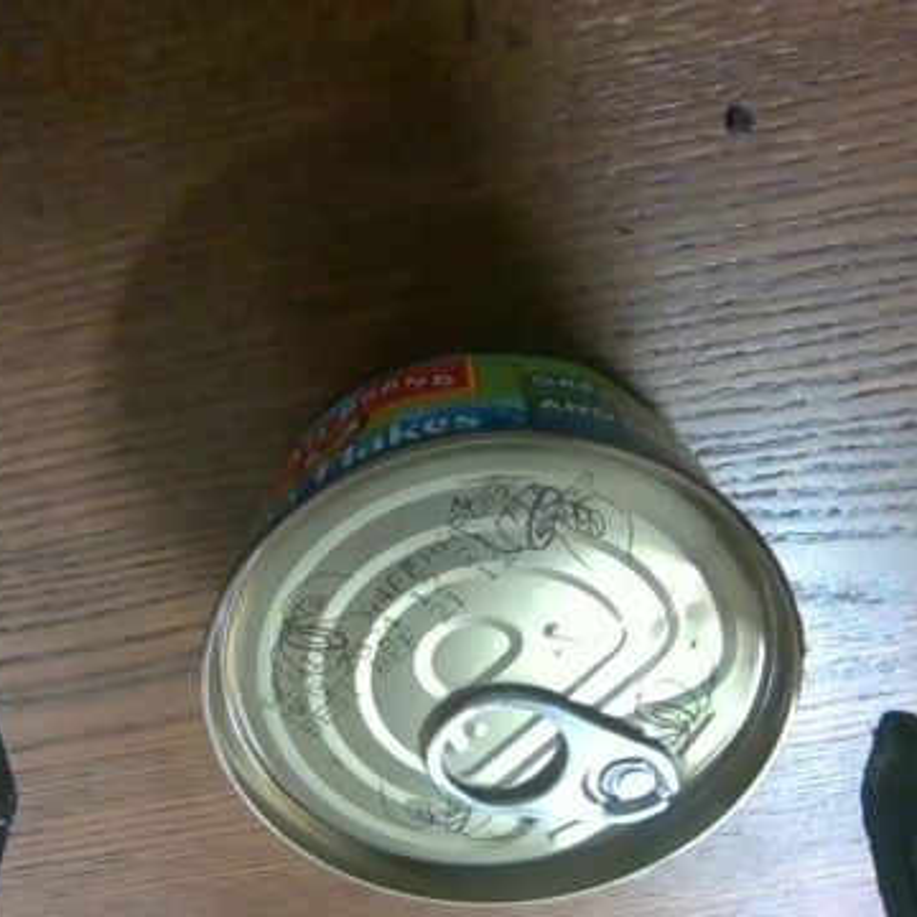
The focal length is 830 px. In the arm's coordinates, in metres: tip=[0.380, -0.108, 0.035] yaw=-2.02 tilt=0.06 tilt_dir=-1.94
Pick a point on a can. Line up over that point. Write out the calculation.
Can: pixel (505, 663)
Where the gripper would land: (437, 689)
Gap right in the picture ≈ 0.008 m
Gap up in the picture ≈ 0.004 m
Picture right, in the arm's axes = (cos(yaw), sin(yaw)) = (cos(-2.02), sin(-2.02)) = (-0.434, -0.901)
Picture up, in the arm's axes = (-sin(yaw), cos(yaw)) = (0.901, -0.434)
Move = gap right × picture right + gap up × picture up = 0.008 × (-0.434, -0.901) + 0.004 × (0.901, -0.434) = (0.000, -0.009) m
New position = tip + move = (0.380, -0.108) + (0.000, -0.009) = (0.380, -0.117) m
Length of the move = √(0.000² + (-0.009)²) = 0.009 m
Lined up before moving (within 0.02 m)? 0.009 < 0.02, so yes
